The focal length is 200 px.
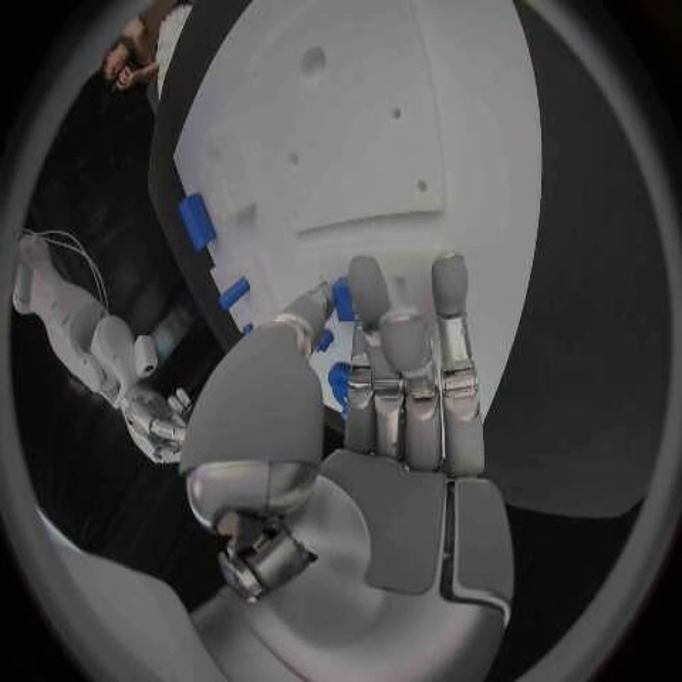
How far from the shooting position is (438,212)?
0.086 m

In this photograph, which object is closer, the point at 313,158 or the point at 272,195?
the point at 313,158

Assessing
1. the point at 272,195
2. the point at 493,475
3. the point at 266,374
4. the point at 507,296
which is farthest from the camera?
the point at 493,475

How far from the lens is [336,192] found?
10.2 centimetres

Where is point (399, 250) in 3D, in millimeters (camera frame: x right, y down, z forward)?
(32, -41, 102)

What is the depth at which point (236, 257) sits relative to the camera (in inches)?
8.37

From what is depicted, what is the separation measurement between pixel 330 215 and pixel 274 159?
0.058 m

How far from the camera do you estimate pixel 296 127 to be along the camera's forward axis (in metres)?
0.090

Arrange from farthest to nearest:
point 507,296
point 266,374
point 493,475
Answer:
point 493,475 → point 507,296 → point 266,374

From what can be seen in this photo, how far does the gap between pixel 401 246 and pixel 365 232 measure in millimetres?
26

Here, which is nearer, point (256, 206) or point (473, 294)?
point (473, 294)

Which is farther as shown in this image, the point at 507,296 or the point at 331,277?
the point at 331,277

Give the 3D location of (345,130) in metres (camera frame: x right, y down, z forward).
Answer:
(0.001, -0.089, 0.079)

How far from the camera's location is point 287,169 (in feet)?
0.361

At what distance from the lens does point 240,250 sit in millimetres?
199

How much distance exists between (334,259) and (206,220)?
0.199 m

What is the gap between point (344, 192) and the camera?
0.328 feet

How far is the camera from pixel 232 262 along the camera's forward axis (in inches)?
8.07

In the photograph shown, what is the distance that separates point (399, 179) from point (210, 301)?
1.538 ft

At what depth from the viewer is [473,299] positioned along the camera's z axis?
0.323ft

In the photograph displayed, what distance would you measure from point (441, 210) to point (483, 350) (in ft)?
0.257

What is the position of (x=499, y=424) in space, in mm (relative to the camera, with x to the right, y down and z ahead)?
(145, 62, 138)

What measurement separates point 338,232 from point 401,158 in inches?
2.34
